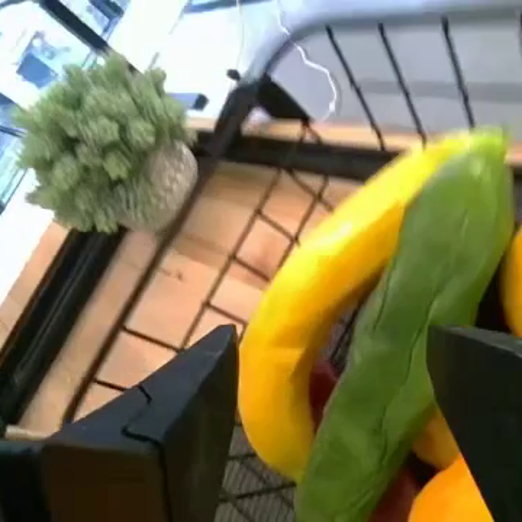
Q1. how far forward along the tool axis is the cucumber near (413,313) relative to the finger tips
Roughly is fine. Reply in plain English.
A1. Around 41 millimeters forward.

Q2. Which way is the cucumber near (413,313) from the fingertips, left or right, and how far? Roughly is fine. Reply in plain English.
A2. From here, 29 millimeters to the right.

